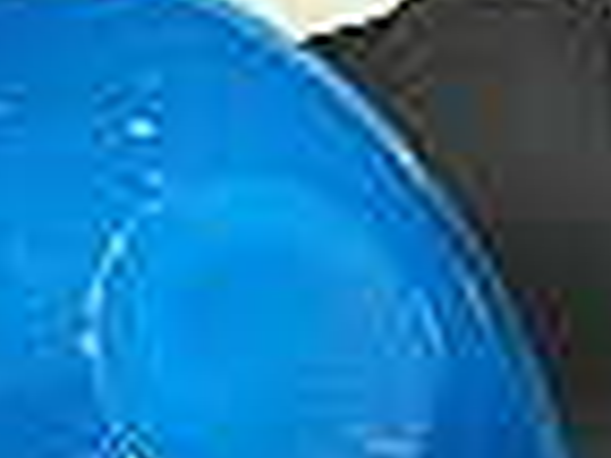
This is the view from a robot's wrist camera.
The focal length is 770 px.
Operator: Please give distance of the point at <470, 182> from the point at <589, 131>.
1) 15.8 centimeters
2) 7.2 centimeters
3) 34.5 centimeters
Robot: 2
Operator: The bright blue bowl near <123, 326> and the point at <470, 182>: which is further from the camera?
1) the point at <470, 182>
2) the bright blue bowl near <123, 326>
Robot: 1
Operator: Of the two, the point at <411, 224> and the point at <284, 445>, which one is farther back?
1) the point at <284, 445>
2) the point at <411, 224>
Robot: 1
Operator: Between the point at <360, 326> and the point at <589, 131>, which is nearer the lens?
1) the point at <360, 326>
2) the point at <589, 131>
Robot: 1
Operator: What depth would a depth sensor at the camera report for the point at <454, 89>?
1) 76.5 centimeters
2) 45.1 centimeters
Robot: 2
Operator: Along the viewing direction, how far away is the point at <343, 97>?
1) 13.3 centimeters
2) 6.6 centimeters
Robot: 1
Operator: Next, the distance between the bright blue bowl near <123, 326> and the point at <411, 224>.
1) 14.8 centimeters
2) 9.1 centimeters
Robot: 2
